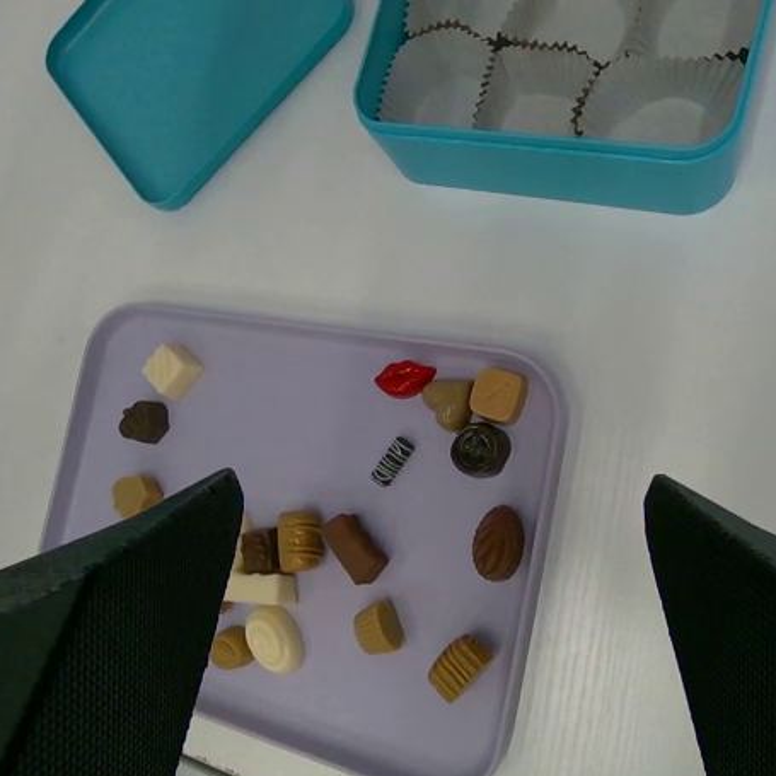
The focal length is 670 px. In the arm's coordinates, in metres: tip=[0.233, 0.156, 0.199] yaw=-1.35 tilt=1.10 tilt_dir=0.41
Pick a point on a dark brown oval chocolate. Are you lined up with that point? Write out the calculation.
Dark brown oval chocolate: at (497, 541)
Spot straight below the gripper: (581, 514)
Gap right in the picture ≈ -0.038 m
Gap up in the picture ≈ -0.013 m
Picture right, in the arm's axes = (cos(yaw), sin(yaw)) = (cos(-1.35), sin(-1.35)) = (0.219, -0.976)
Picture up, in the arm's axes = (-sin(yaw), cos(yaw)) = (0.976, 0.219)
Move = gap right × picture right + gap up × picture up = -0.038 × (0.219, -0.976) + (-0.013) × (0.976, 0.219) = (-0.021, 0.034) m
New position = tip + move = (0.233, 0.156) + (-0.021, 0.034) = (0.212, 0.190) m
Distance to move = √((-0.021)² + 0.034²) = 0.040 m
Lined up (within 0.02 m)? 0.040 ≥ 0.02, so no
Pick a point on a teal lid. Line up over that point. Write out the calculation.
Teal lid: at (171, 81)
Spot straight below the gripper: (581, 514)
Gap right in the picture ≈ -0.265 m
Gap up in the picture ≈ 0.292 m
Picture right, in the arm's axes = (cos(yaw), sin(yaw)) = (cos(-1.35), sin(-1.35)) = (0.219, -0.976)
Picture up, in the arm's axes = (-sin(yaw), cos(yaw)) = (0.976, 0.219)
Move = gap right × picture right + gap up × picture up = -0.265 × (0.219, -0.976) + 0.292 × (0.976, 0.219) = (0.227, 0.323) m
New position = tip + move = (0.233, 0.156) + (0.227, 0.323) = (0.460, 0.479) m
Distance to move = √(0.227² + 0.323²) = 0.395 m
Already lined up (within 0.02 m)? 0.395 ≥ 0.02, so no
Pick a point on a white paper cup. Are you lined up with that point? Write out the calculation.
White paper cup: at (652, 101)
Spot straight below the gripper: (581, 514)
Gap right in the picture ≈ 0.044 m
Gap up in the picture ≈ 0.206 m
Picture right, in the arm's axes = (cos(yaw), sin(yaw)) = (cos(-1.35), sin(-1.35)) = (0.219, -0.976)
Picture up, in the arm's axes = (-sin(yaw), cos(yaw)) = (0.976, 0.219)
Move = gap right × picture right + gap up × picture up = 0.044 × (0.219, -0.976) + 0.206 × (0.976, 0.219) = (0.211, 0.002) m
New position = tip + move = (0.233, 0.156) + (0.211, 0.002) = (0.444, 0.158) m
Distance to move = √(0.211² + 0.002²) = 0.211 m
Lined up (within 0.02 m)? 0.211 ≥ 0.02, so no
